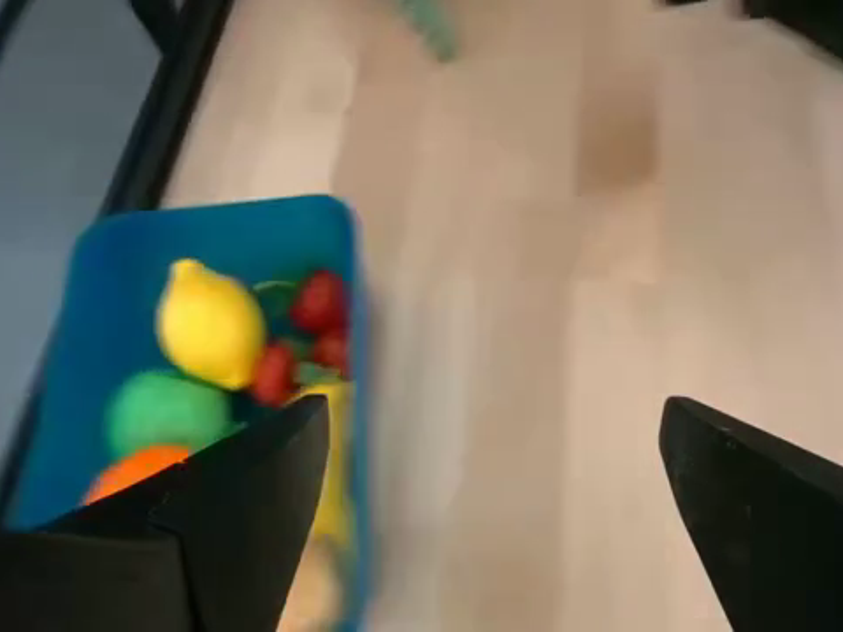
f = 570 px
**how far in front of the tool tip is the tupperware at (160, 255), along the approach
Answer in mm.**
166

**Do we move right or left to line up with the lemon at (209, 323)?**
left

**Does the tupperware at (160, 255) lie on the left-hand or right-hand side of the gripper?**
left

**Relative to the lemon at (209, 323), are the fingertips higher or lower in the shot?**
lower

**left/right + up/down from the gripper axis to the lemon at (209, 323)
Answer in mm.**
left: 113; down: 30

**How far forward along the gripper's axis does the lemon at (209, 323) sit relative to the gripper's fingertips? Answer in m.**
0.134

